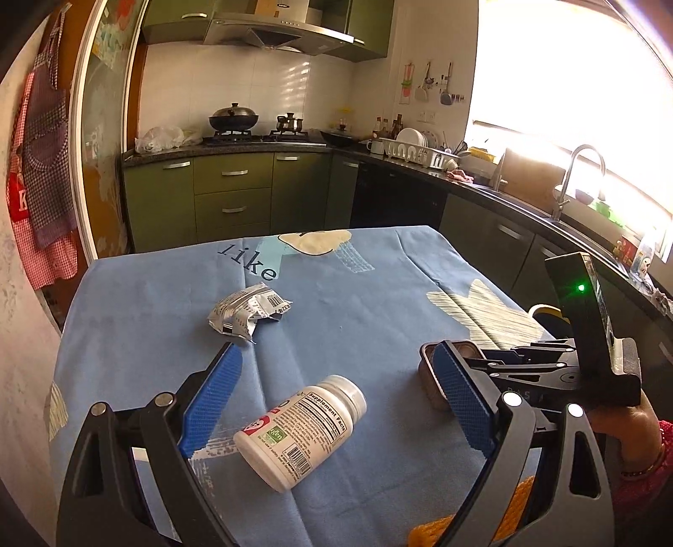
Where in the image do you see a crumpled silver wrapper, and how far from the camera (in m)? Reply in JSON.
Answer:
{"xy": [246, 313], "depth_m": 0.223}

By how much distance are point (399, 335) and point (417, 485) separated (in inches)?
6.31

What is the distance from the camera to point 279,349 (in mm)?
231

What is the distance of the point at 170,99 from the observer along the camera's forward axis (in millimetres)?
1171

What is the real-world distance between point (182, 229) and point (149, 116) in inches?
35.66

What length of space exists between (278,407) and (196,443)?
0.277 ft

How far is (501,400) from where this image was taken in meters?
0.062

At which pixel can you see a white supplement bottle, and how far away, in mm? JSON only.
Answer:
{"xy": [300, 425], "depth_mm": 127}

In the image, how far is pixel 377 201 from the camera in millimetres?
1304

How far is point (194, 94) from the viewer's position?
1.242 meters

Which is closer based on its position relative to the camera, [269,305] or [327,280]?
[269,305]

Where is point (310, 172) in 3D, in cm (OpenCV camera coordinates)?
(-14.4, -66.0, 152.4)

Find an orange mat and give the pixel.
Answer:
[437,534]

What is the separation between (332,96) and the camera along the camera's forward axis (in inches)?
70.36

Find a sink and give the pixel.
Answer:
(518, 204)

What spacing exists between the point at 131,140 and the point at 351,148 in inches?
57.00

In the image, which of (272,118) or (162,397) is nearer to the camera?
(162,397)

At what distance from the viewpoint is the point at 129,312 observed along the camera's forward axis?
0.220 metres

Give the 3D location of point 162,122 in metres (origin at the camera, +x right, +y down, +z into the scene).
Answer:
(-1.154, -1.049, 1.223)

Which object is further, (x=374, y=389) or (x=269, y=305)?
(x=269, y=305)

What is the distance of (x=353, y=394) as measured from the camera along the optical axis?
0.516ft
